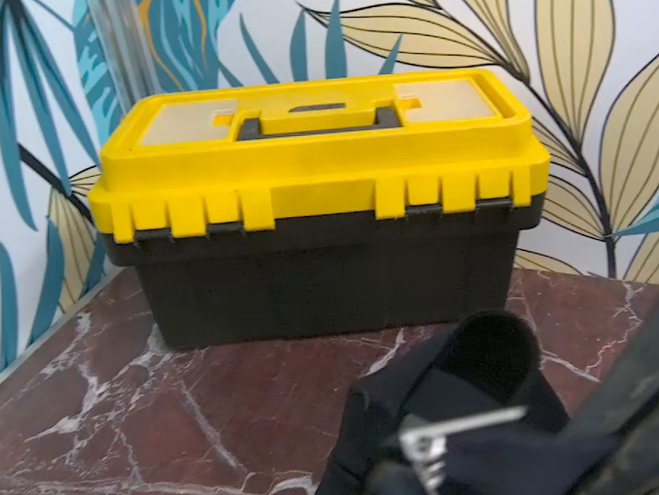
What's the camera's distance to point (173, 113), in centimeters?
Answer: 47.7 cm from the camera.
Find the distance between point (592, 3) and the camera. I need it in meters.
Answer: About 0.477 m.
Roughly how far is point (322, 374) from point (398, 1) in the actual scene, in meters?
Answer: That's roughly 0.348 m.
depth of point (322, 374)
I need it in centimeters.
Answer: Roughly 44.9 cm from the viewpoint.
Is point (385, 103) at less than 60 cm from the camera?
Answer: yes
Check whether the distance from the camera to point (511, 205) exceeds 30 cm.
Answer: yes
